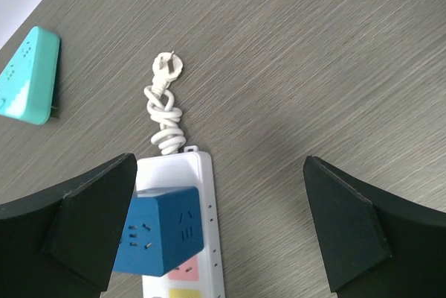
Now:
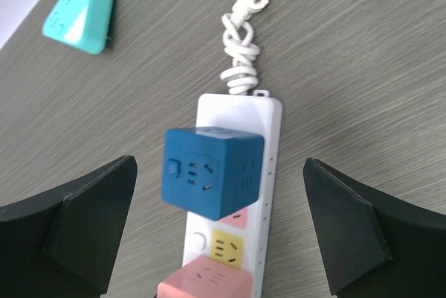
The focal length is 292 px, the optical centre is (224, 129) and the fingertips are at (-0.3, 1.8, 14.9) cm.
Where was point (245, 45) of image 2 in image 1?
[168, 110]
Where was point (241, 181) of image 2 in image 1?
[180, 232]
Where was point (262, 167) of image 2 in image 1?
[202, 215]
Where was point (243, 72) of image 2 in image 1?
[170, 133]
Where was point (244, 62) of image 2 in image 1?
[170, 125]
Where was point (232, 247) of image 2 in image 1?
out of view
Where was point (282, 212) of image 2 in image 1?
[238, 256]
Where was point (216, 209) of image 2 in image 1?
[160, 264]
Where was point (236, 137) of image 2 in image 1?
[167, 192]
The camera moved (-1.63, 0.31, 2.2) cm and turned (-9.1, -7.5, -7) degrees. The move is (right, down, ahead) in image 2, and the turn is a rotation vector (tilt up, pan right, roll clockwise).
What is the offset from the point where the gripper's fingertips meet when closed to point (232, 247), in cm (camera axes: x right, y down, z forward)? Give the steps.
Match in image 1: out of view, so can't triangulate
Depth by eye ≈ 26.8 cm
Right of the camera = (x − centre x) × depth / focal length = (232 − 224) × 26.8 / 292 = 0.7 cm
Down from the camera = (y − centre y) × depth / focal length = (247 − 129) × 26.8 / 292 = 10.8 cm
Offset = (right, down, depth) − fingertips = (0.7, 10.8, 26.8) − (-0.3, 1.8, 14.9) = (1.0, 9.0, 11.9) cm
Would the fingertips close on that exact spot? no
